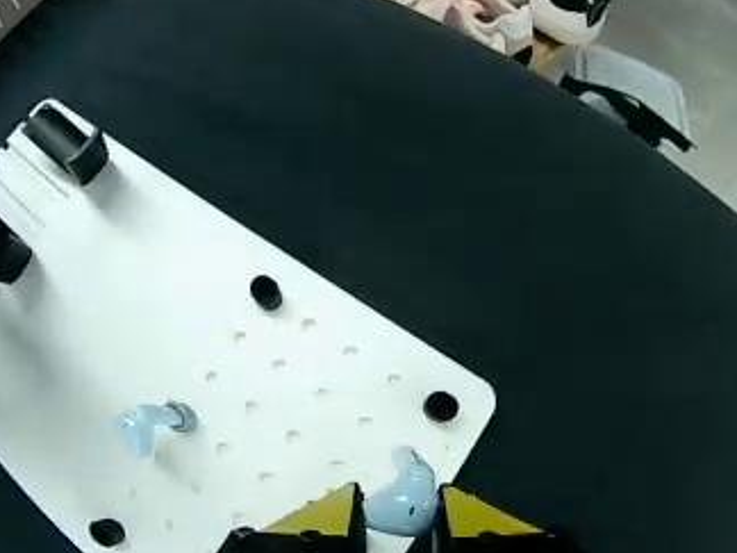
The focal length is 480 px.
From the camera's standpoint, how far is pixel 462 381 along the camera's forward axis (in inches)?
7.25

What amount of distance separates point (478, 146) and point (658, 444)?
171 millimetres

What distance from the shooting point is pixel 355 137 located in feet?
0.758

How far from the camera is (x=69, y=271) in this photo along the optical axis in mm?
193

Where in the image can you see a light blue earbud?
(408, 506)

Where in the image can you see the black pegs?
[265, 292]

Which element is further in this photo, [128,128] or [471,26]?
[471,26]

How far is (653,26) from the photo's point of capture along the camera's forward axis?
1471 millimetres

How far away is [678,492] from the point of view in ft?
0.573

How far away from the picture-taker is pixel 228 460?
169 millimetres

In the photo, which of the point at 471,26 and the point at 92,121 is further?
the point at 471,26

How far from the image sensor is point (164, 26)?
262 mm

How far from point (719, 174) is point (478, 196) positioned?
1.495 meters

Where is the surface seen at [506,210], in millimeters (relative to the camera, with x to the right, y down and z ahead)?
(65, -32, 220)

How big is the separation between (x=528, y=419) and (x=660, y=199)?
0.486ft

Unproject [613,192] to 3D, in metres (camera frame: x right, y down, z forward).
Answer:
(0.128, -0.046, 0.228)

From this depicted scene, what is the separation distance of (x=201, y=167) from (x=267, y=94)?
0.178ft

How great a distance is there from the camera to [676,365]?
19.6cm

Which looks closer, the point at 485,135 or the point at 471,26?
the point at 485,135
